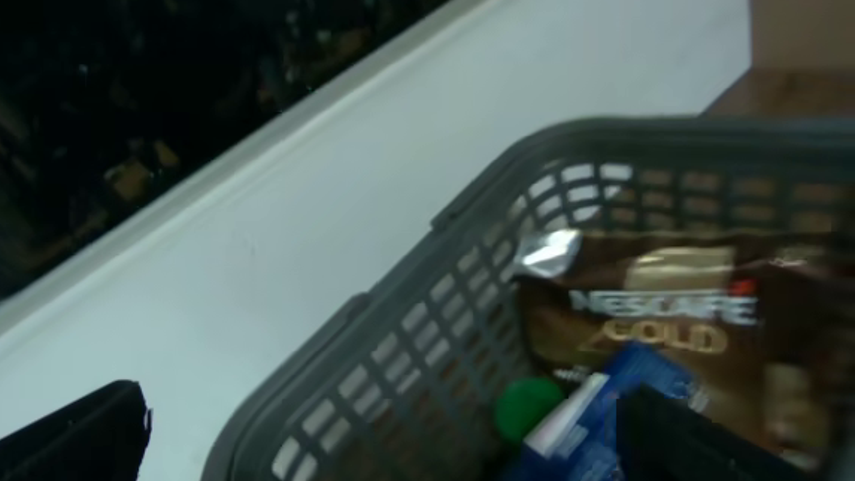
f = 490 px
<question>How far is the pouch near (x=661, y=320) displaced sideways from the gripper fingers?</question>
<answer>right by 22 cm</answer>
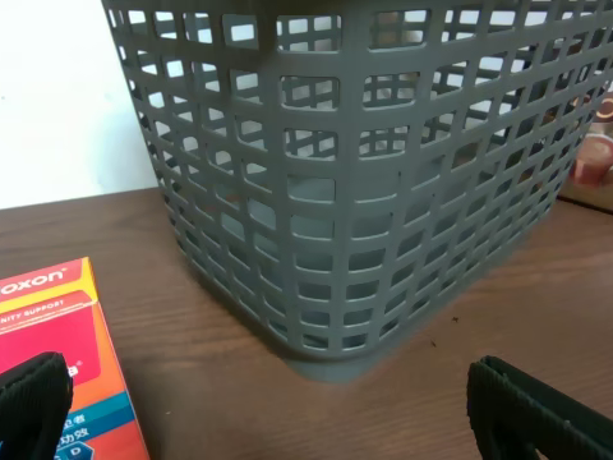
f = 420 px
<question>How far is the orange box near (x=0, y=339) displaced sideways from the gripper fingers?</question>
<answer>left by 10 cm</answer>
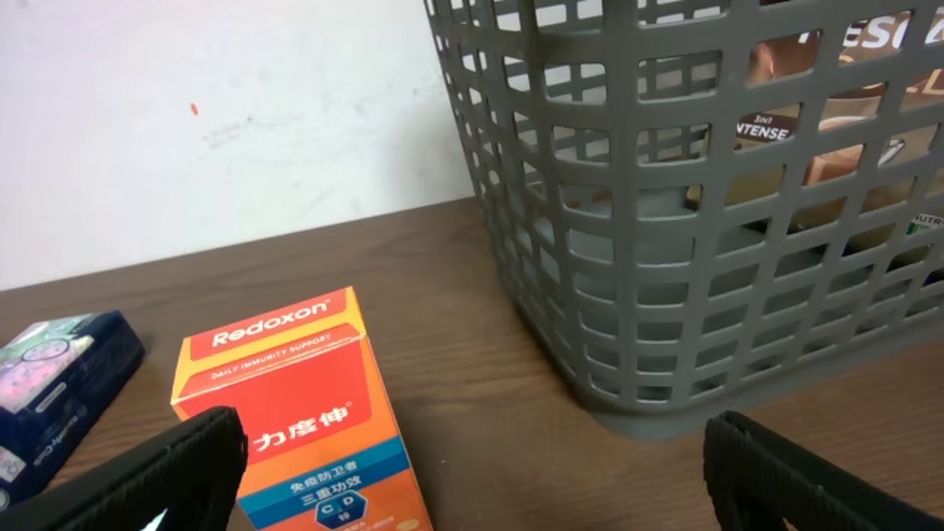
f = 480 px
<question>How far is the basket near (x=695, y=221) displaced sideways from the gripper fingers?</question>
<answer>right by 8 cm</answer>
